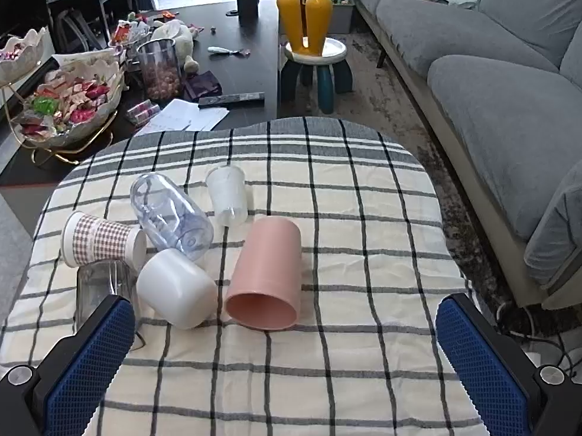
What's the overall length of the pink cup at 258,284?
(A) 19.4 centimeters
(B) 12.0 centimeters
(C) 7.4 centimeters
B
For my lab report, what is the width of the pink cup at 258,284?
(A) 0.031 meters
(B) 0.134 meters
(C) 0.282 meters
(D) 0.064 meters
D
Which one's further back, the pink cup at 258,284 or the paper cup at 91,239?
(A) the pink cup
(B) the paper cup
B
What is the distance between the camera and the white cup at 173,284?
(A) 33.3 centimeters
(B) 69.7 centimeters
A
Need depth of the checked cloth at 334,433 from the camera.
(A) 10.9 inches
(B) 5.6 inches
A
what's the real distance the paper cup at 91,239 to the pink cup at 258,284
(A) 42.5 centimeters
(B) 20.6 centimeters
B
